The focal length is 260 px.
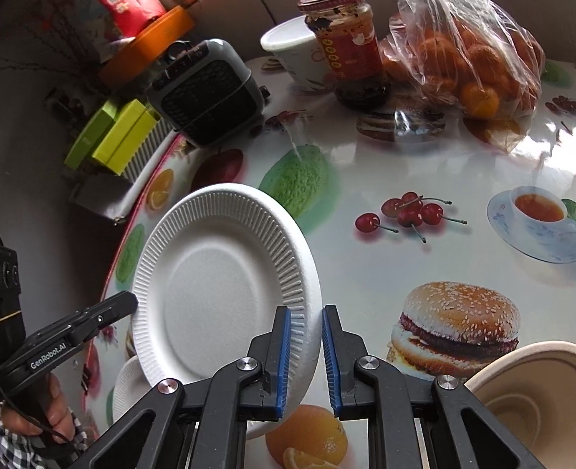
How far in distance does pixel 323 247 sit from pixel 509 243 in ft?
0.487

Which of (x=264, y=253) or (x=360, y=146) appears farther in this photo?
(x=360, y=146)

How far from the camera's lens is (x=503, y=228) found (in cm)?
14.2

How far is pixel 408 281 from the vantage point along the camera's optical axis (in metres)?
0.161

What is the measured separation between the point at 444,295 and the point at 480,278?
1.19 inches

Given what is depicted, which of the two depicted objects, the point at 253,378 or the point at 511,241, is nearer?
the point at 253,378

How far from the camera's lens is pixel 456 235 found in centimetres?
15.8

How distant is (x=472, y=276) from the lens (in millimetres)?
142

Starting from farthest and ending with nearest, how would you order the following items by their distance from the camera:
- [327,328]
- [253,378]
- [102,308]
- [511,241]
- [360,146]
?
[360,146] → [102,308] → [511,241] → [327,328] → [253,378]

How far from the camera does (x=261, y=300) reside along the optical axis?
0.146 metres

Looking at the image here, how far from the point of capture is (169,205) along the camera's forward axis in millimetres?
328

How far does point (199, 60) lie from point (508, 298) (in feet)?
1.160

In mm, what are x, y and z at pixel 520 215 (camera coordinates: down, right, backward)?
(-18, 179, -138)

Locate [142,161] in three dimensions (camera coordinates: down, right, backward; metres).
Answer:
(-0.148, -0.294, -0.443)

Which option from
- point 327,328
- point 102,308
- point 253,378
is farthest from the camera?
point 102,308

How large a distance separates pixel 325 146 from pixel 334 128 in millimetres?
27

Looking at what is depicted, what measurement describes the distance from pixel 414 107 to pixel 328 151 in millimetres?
108

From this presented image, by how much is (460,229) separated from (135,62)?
64.3cm

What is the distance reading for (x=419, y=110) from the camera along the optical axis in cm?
22.0

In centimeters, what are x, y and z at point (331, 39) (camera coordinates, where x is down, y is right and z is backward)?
(-17.9, 3.6, -18.3)

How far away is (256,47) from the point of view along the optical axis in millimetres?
492

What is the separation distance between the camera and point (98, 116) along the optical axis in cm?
37.3

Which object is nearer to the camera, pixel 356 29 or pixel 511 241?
pixel 511 241
